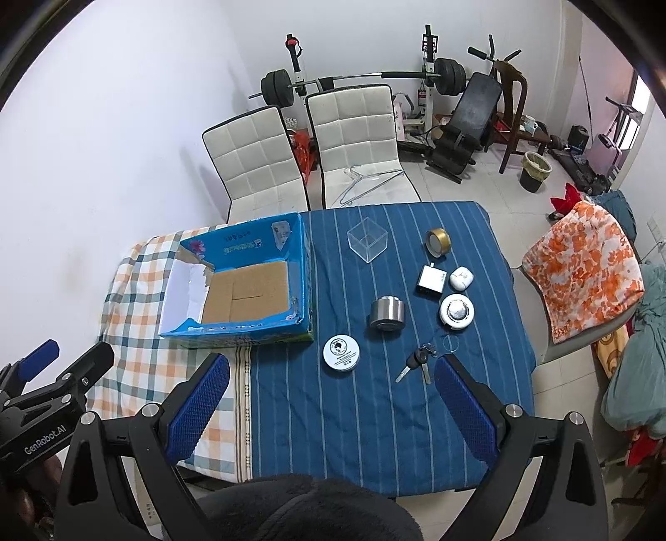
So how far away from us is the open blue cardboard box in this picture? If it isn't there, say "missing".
about 44.5 cm
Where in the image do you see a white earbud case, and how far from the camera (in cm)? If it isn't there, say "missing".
(461,278), 49.2 cm
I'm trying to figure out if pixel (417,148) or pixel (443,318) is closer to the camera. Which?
pixel (443,318)
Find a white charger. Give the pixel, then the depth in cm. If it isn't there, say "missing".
(431,280), 49.5 cm
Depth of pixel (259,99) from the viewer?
about 167.7 cm
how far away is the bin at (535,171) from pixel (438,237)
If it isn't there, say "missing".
about 164.6 cm
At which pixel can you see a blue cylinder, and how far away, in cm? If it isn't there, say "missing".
missing
